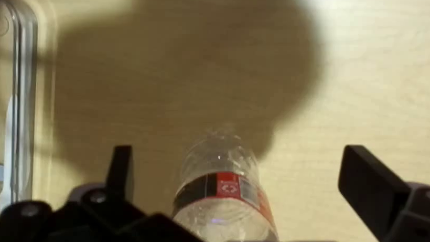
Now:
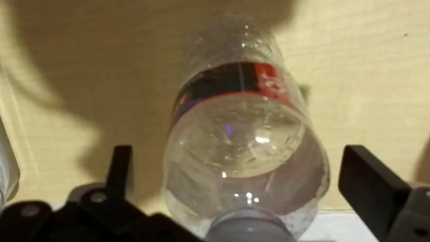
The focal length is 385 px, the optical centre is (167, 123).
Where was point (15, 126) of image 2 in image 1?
[42, 181]
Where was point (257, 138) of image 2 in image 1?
out of view
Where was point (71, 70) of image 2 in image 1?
[106, 149]
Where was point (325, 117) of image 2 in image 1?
[298, 234]
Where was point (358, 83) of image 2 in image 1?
[328, 213]
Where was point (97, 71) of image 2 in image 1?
hidden
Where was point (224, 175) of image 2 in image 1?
out of view
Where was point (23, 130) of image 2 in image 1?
[47, 187]
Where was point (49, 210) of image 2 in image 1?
on the gripper
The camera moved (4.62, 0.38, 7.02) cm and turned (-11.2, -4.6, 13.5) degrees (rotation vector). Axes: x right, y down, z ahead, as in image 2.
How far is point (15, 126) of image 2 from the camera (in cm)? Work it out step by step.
In image 1: (42, 181)
Lens distortion: small
Without the rotation = (42, 181) rotated by (11.2, 4.6, -13.5) degrees = (85, 128)
Shift in x = 85 - 15 = 70 px
Pixels from centre = 85 - 167 = -82 px
Depth = (focal length * move right - pixels from centre * move ahead) / shift = (385 * 4.62 - (-82) * 7.02) / 70 = (1778.7 - (-575.64)) / 70 = 2354.34 / 70 = 33.6 cm
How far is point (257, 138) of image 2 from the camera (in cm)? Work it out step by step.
In image 1: out of view, so can't triangulate
Estimated depth ~ 15.4 cm
